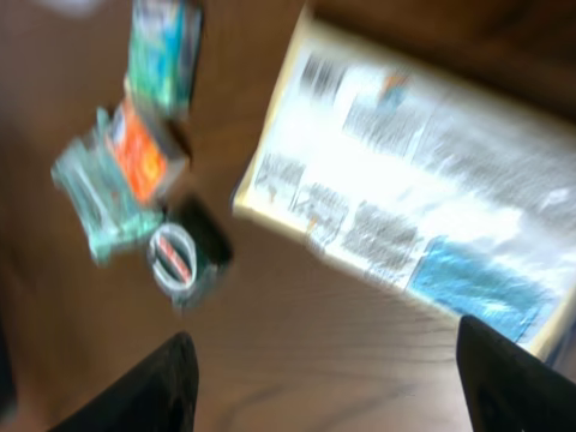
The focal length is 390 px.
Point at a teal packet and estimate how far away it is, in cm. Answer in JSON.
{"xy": [166, 35], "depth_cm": 28.6}
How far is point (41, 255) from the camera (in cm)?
46.1
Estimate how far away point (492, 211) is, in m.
0.208
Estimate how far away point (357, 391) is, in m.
0.280
